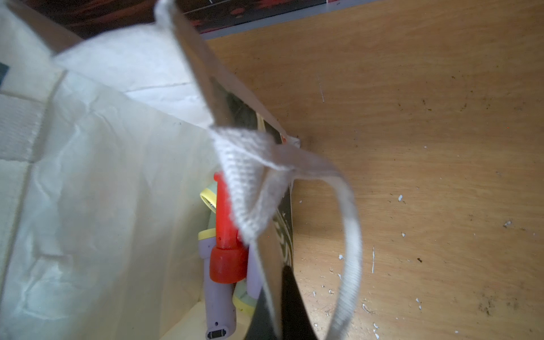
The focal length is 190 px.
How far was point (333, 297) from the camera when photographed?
26.2cm

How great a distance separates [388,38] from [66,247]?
45.8 cm

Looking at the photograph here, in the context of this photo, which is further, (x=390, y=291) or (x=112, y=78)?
(x=390, y=291)

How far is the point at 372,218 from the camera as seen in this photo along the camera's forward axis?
266 mm

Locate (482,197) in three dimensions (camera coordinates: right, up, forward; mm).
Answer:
(258, -33, 234)

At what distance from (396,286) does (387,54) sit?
12.56 inches

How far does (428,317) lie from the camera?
0.752 feet

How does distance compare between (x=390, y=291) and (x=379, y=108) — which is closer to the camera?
(x=390, y=291)

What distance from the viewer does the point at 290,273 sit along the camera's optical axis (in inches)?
3.48

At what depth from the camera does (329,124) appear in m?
0.31

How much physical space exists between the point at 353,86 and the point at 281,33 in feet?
0.59

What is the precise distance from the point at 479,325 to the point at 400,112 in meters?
0.26

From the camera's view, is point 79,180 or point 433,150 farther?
point 433,150

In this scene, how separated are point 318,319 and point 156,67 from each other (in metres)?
0.32

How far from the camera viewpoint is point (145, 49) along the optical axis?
0.07 metres

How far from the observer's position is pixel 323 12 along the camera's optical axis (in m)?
0.36

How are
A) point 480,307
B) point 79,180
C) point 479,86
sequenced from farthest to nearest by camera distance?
point 479,86 > point 480,307 > point 79,180

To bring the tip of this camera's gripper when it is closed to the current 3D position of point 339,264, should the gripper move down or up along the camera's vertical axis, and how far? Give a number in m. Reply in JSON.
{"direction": "down", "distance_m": 0.074}

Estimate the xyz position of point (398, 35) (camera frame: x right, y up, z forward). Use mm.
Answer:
(203, 201, 306)

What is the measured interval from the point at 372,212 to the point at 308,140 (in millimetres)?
138

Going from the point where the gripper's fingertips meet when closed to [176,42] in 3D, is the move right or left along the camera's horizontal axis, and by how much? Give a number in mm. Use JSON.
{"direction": "left", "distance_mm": 33}

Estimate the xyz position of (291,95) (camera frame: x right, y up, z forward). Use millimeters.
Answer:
(34, 124, 343)

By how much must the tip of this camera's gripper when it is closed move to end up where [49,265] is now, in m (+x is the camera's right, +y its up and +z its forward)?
(-0.165, -0.013, 0.042)

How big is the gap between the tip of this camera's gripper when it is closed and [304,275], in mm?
210

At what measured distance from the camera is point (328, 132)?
30.9cm

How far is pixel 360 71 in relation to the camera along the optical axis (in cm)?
31.3

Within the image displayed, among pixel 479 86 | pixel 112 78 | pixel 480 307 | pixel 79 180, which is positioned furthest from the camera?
pixel 479 86
